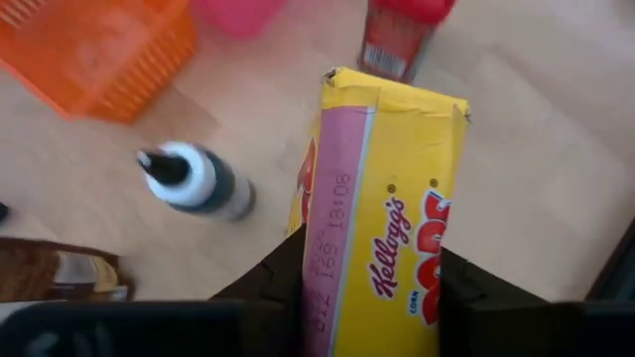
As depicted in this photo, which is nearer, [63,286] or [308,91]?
[63,286]

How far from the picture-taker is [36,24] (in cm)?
26.5

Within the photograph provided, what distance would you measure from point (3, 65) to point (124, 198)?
0.378ft

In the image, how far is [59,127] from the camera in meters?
0.256

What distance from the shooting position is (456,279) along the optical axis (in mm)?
66

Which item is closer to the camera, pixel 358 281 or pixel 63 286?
pixel 358 281

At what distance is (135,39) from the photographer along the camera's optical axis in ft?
0.887

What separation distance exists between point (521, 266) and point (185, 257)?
24.6cm

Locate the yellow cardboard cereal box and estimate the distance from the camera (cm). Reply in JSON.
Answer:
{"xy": [382, 202], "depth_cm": 6.7}

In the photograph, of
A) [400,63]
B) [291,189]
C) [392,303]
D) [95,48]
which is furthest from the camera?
[95,48]

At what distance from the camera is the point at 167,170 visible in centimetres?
14.7

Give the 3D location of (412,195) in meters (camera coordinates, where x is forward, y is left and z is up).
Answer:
(0.067, -0.019, -0.003)

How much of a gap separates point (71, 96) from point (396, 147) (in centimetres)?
28.8

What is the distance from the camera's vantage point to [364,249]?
0.067m

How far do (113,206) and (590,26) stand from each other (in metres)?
0.418

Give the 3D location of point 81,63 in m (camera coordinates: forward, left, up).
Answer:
(0.265, 0.198, 0.096)

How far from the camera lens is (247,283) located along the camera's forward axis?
0.214ft

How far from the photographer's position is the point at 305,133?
255 mm
